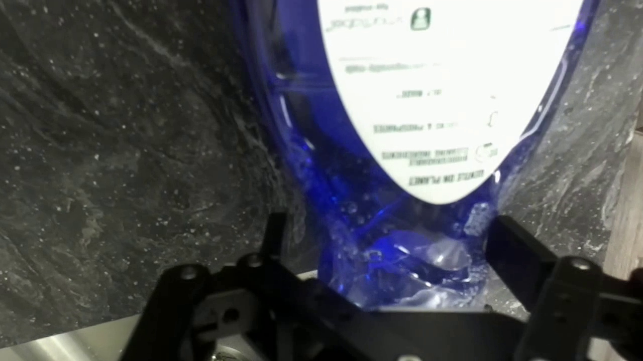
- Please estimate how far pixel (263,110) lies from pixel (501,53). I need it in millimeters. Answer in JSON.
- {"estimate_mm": 97}
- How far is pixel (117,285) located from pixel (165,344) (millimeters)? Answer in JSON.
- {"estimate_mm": 144}
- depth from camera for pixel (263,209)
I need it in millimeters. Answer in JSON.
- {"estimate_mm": 188}
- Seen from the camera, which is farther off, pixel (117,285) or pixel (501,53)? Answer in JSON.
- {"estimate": "pixel (117,285)"}
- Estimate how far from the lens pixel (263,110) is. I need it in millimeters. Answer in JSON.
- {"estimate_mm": 163}
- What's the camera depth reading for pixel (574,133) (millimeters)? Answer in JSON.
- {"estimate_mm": 185}
